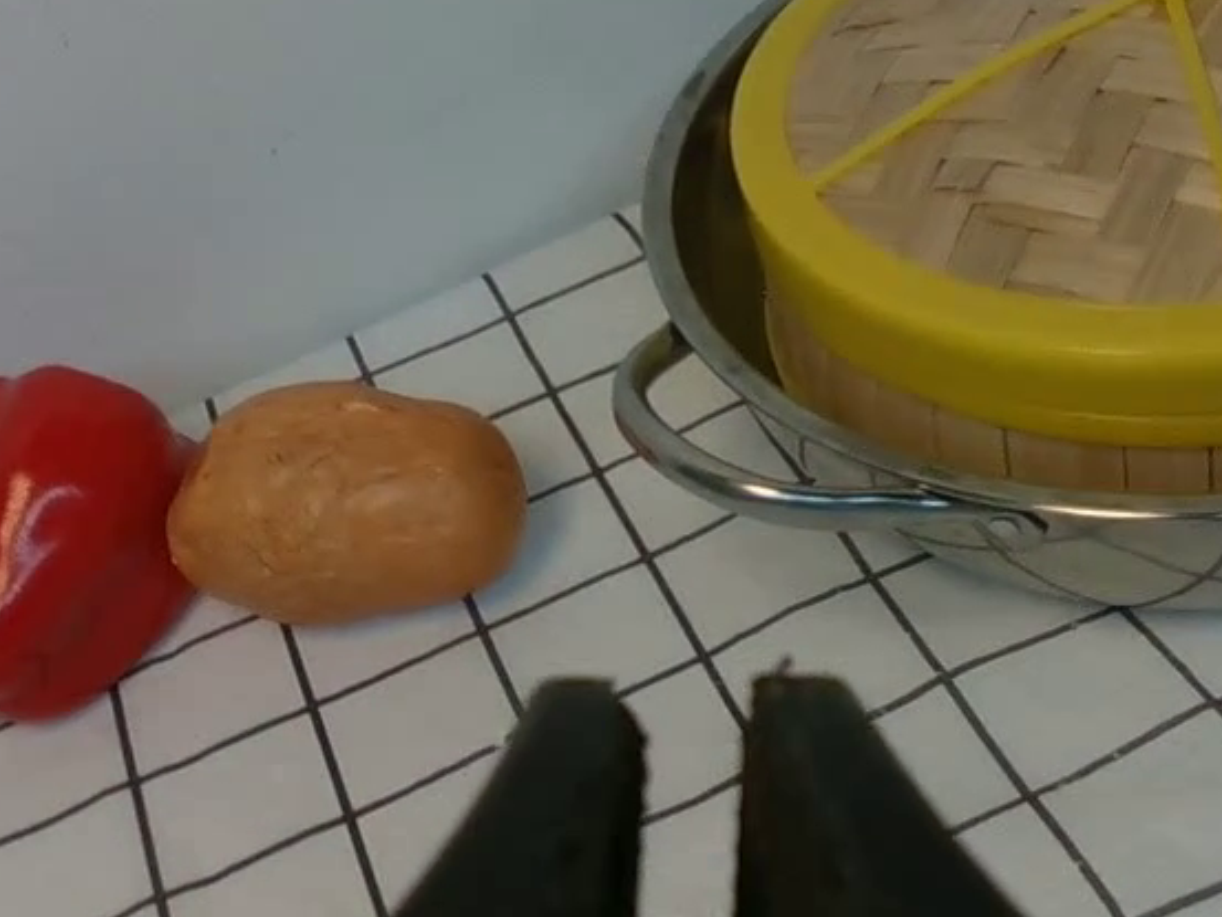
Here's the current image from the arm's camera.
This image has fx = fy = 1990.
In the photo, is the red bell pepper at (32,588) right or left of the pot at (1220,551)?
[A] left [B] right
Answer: A
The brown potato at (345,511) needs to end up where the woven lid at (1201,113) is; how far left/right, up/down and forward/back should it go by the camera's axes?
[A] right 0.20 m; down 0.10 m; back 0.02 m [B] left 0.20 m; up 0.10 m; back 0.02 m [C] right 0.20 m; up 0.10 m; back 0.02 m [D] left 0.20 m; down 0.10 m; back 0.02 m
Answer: C
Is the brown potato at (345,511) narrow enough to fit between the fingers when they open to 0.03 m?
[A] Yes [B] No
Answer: B
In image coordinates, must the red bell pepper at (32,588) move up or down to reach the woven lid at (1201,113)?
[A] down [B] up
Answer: B
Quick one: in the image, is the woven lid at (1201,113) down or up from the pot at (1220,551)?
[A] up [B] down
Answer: A
